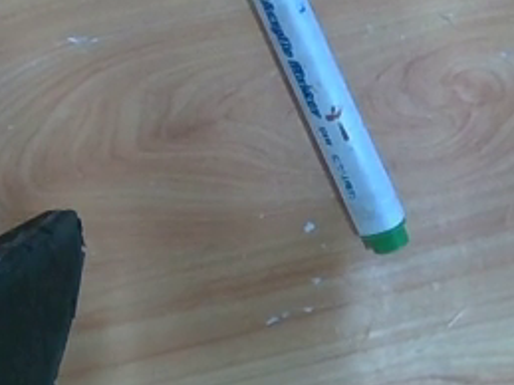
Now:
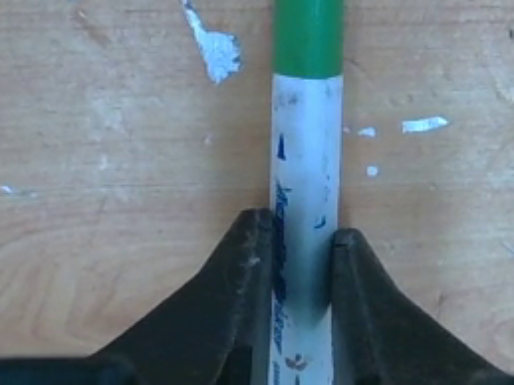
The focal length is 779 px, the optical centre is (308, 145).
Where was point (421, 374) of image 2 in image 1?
on the gripper
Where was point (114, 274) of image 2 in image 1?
[167, 92]
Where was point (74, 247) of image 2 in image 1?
[133, 76]
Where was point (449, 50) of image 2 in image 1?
out of view
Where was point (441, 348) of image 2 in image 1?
on the gripper
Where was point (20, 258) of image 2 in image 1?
[92, 94]
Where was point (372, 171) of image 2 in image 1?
out of view
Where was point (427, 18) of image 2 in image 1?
out of view
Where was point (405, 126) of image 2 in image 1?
out of view
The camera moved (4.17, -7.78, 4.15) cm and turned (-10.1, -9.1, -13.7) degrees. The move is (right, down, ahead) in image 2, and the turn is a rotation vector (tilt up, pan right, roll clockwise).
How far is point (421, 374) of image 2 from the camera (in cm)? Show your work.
Match in image 1: it moves with the camera, so can't triangulate
Depth by eye ≈ 7.8 cm
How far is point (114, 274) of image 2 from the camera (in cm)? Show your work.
Match in image 1: (167, 92)
Lens distortion: small
Without the rotation = (167, 92) rotated by (10.1, 9.1, 13.7) degrees = (322, -64)
Shift in y = -64 - 274 = -338 px
Pixels from centre = -64 - 145 = -209 px
Depth = (focal length × move down - pixels from centre × move ahead) / shift = (779 × (-7.78) - (-209) × 4.15) / (-338) = (-6060.62 - (-867.35)) / (-338) = -5193.27 / (-338) = 15.4 cm
